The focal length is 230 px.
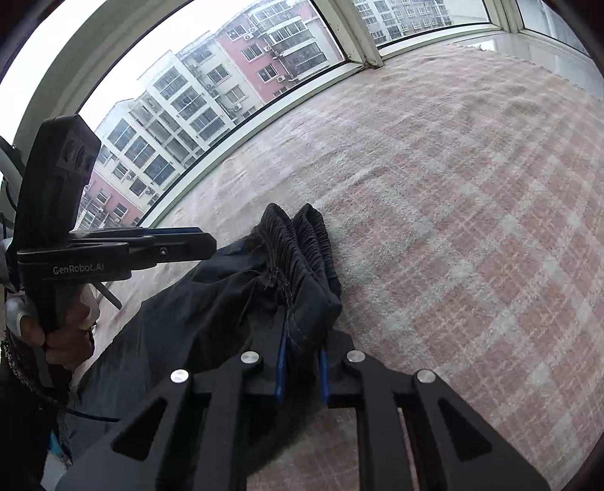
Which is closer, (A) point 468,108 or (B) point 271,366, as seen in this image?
(B) point 271,366

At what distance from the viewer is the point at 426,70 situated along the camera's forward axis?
0.244m

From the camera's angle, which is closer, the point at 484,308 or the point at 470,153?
the point at 484,308

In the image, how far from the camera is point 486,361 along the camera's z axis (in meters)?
0.078

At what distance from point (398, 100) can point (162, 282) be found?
38.3 cm

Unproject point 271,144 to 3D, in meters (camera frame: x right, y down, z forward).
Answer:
(-0.045, -0.154, 0.308)

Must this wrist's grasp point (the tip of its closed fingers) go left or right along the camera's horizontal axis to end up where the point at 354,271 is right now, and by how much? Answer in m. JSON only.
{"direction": "right", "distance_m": 0.031}

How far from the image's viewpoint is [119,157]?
0.343 m

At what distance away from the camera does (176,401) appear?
0.164 feet

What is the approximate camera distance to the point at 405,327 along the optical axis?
0.363 ft

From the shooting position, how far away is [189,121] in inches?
14.52

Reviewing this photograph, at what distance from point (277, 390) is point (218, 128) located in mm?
474

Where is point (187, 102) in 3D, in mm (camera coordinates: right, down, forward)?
(-225, -290, 342)

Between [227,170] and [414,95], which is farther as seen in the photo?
[227,170]

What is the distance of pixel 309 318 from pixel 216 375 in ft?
0.139

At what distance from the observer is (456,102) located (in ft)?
0.574

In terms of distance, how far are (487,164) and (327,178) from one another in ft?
0.466

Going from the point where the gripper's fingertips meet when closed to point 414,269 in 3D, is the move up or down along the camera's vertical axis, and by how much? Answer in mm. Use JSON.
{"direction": "up", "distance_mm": 26}

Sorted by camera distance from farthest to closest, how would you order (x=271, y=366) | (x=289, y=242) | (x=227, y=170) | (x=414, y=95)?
1. (x=227, y=170)
2. (x=414, y=95)
3. (x=289, y=242)
4. (x=271, y=366)

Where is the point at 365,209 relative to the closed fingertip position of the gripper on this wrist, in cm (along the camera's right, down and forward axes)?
(4.5, -6.8, 3.6)

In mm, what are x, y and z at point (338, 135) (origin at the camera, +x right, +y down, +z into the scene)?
(40, -132, 238)

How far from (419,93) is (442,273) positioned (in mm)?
244

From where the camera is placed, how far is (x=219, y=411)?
50 millimetres

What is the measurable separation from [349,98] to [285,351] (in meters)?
0.339

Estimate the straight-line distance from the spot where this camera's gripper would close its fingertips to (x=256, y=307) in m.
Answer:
0.032

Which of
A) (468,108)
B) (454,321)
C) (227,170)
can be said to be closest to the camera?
(454,321)

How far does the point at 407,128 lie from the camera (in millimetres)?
189
